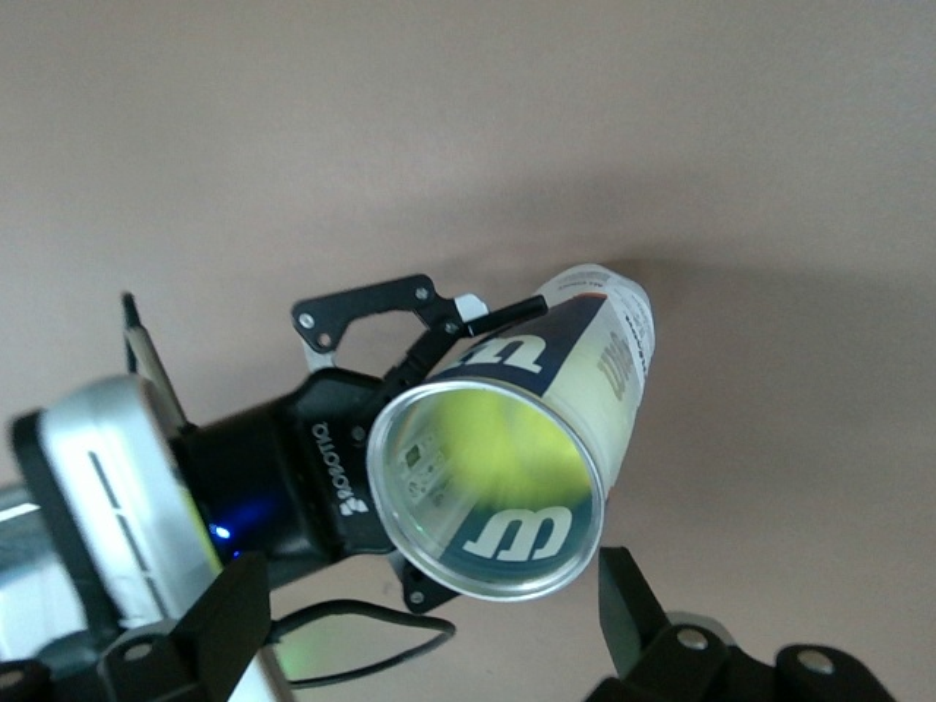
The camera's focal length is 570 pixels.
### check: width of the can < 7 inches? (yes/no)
yes

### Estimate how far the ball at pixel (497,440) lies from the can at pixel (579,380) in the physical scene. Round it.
2 inches

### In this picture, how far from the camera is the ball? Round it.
10 inches

